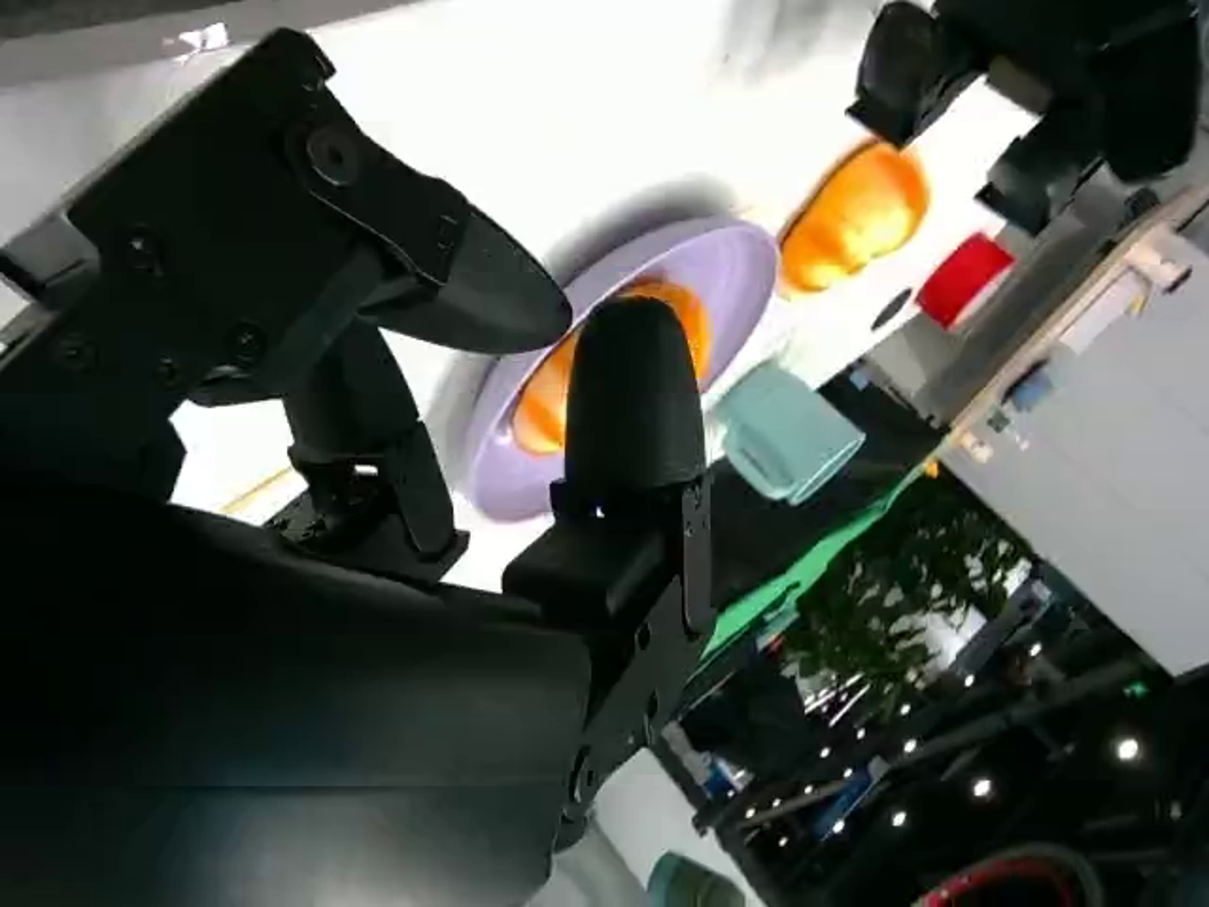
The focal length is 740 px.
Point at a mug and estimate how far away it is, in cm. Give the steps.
Pixel: (790, 431)
Endpoints: (741, 477), (818, 393)
Size in the image = sqrt((818 - 741)**2 + (477 - 393)**2) = 114 px
Real size ~ 8.8 cm
Depth = focal length * real size / size in the image = 740 * 8.8 / 114 = 57.1 cm
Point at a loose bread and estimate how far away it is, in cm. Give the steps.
Pixel: (854, 212)
Endpoints: (816, 189), (883, 256)
Size in the image = sqrt((883 - 816)**2 + (256 - 189)**2) = 95 px
Real size ~ 5.3 cm
Depth = focal length * real size / size in the image = 740 * 5.3 / 95 = 41.3 cm
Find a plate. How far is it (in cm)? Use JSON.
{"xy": [728, 284], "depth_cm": 38.3}
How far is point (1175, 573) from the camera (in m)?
2.150
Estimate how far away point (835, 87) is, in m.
0.331
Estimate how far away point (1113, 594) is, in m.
2.337
